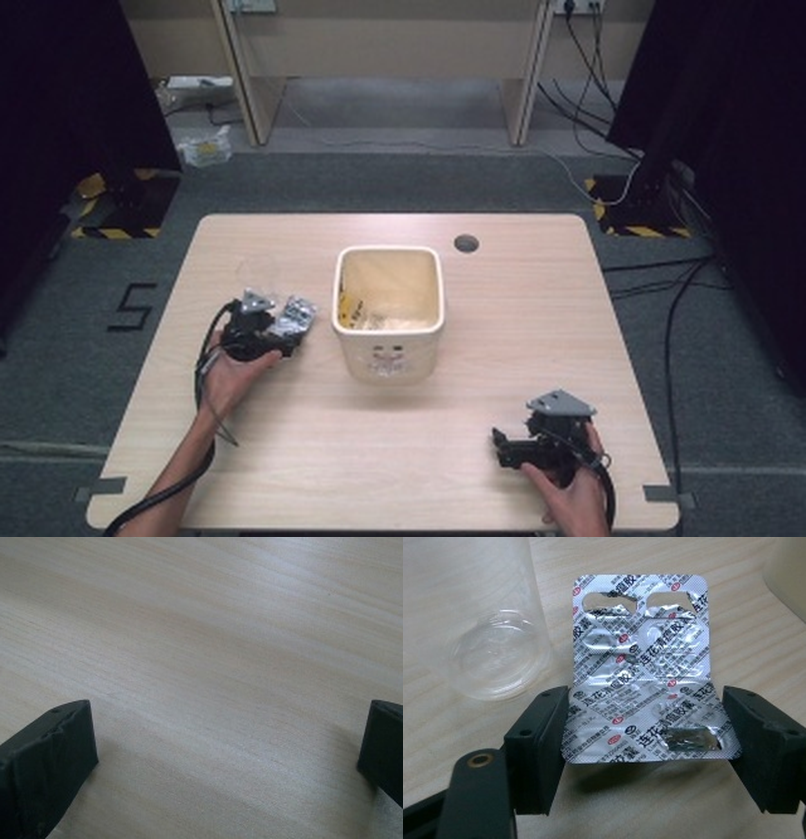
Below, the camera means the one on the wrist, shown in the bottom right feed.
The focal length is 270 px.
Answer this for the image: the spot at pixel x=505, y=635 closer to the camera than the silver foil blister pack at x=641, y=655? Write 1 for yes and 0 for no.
0

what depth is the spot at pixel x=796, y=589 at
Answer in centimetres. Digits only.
13.2

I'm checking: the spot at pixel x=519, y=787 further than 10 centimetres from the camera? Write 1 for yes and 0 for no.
0

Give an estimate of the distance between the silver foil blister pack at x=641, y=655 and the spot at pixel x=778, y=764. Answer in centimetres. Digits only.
5.3

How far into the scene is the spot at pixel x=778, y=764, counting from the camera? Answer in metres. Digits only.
0.063

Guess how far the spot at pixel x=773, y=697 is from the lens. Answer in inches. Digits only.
4.6

